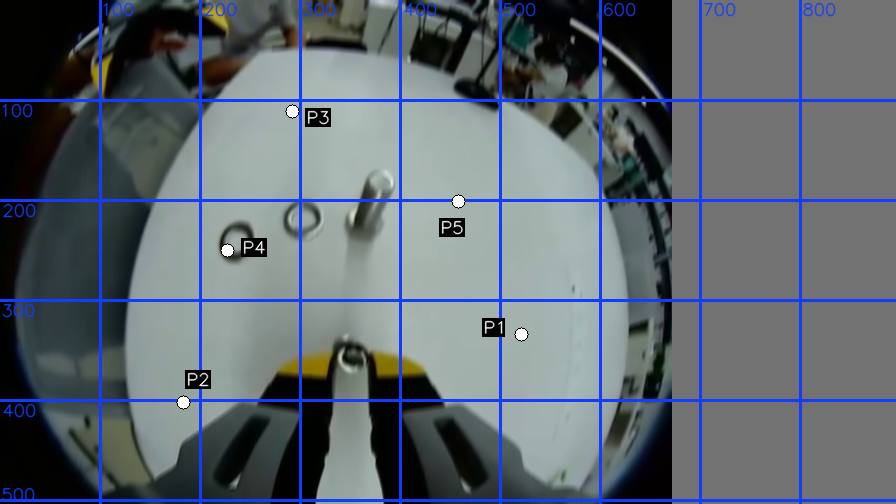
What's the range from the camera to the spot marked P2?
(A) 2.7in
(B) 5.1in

B

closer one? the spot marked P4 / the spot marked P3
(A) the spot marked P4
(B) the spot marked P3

A

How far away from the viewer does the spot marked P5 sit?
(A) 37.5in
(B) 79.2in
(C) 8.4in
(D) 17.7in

C

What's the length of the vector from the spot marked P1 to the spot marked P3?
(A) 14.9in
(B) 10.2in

A

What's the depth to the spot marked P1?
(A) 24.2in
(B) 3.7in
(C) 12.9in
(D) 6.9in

D

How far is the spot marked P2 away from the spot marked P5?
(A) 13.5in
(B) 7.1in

A

